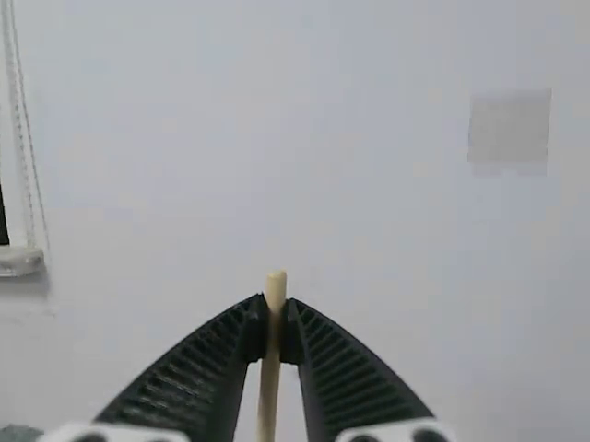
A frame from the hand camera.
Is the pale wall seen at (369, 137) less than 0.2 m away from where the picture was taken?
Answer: No.
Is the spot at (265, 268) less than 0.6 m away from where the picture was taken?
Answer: Yes.
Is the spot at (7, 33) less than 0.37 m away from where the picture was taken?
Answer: No.
